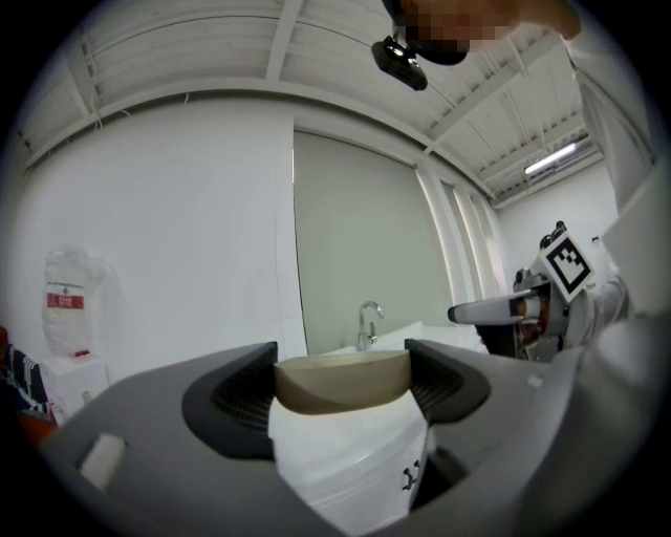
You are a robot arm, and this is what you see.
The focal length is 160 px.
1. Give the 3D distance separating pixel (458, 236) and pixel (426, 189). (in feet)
2.2 feet
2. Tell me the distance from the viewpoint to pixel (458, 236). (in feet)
4.8 feet
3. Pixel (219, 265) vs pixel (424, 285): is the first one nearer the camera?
yes
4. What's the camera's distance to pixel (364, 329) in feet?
2.3 feet
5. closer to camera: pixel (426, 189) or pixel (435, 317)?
pixel (435, 317)
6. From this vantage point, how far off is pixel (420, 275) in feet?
4.2 feet
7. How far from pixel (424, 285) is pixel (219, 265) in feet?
4.7 feet
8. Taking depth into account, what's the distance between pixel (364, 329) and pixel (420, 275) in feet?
2.8 feet
